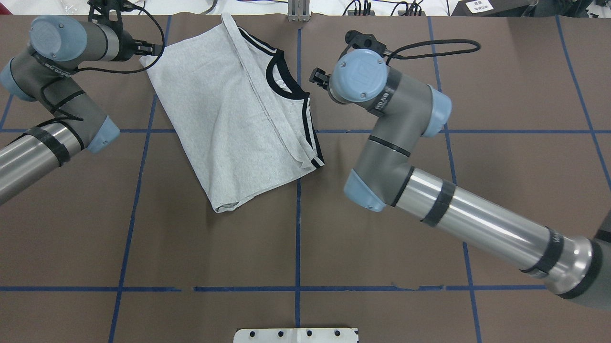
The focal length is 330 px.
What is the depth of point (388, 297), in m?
0.756
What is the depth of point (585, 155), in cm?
88.9
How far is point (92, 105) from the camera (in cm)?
67.5
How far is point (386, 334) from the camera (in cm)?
72.8
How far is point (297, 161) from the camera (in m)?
0.841
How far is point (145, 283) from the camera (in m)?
0.759
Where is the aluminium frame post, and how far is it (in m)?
(298, 10), 0.991 m
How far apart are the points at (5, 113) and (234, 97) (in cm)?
61.4
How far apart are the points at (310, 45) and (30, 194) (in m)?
0.837
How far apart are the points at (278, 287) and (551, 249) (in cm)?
52.5
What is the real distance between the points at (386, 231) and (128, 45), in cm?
73.0
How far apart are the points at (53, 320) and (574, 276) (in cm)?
97.9
